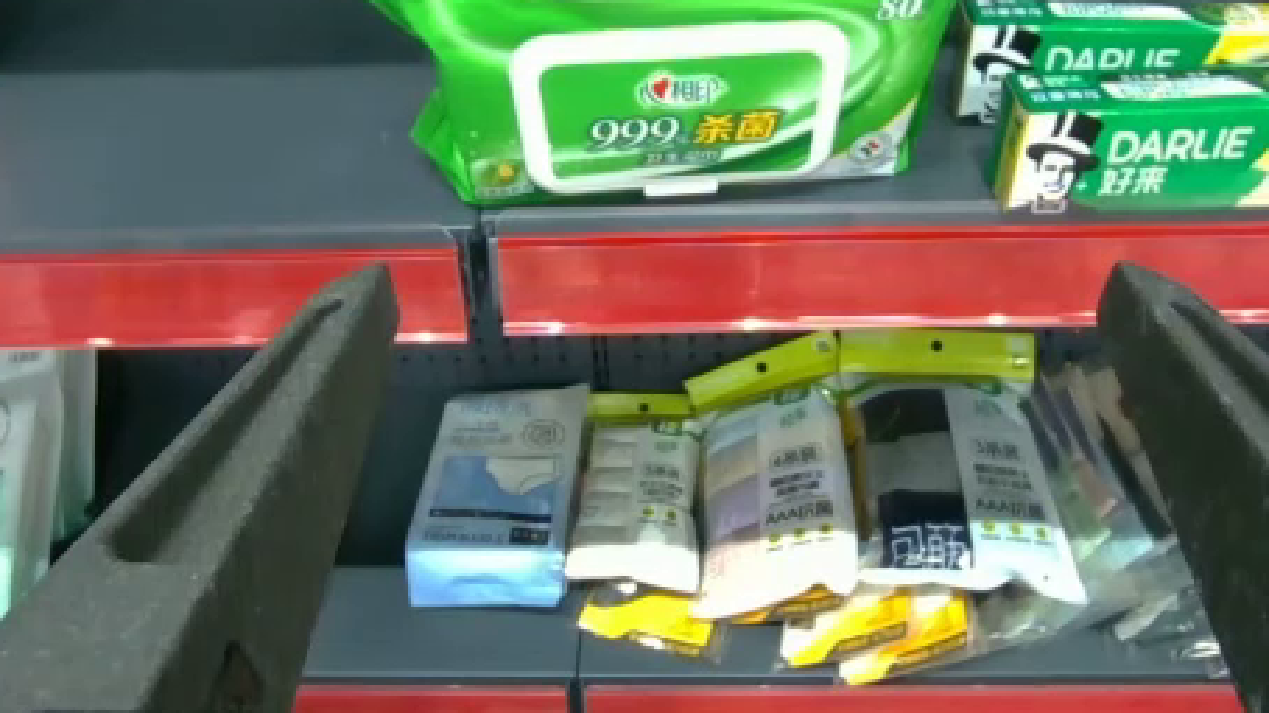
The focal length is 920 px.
Query: Does the white pack located at (635, 496) fall short of being as far from the camera as the green wipes pack located at (686, 43)?
Result: no
Query: If the white pack located at (635, 496) and the green wipes pack located at (686, 43) were towed in a line straight toward the camera, would the white pack located at (635, 496) be in front?
Result: no
